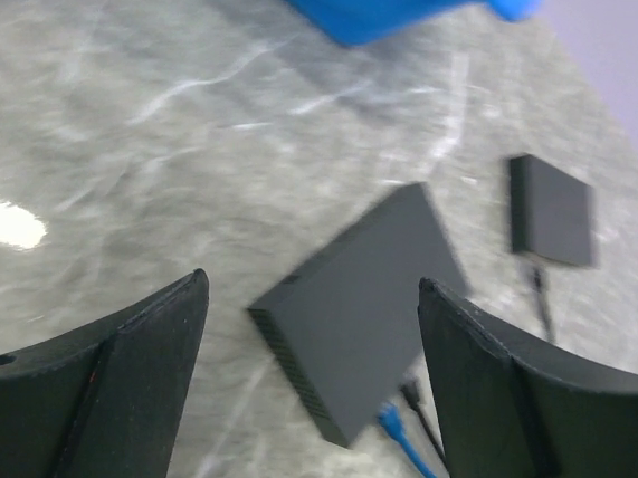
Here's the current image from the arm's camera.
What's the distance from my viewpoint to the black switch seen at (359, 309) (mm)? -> Roughly 265 mm
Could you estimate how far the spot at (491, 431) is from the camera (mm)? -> Roughly 83 mm
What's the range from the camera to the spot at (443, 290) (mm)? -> Roughly 126 mm
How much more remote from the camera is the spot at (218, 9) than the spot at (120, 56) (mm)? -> Roughly 37 mm
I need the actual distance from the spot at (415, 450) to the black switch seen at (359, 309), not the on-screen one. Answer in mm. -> Roughly 118 mm
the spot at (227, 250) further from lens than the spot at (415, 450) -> No
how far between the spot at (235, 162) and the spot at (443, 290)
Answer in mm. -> Roughly 163 mm
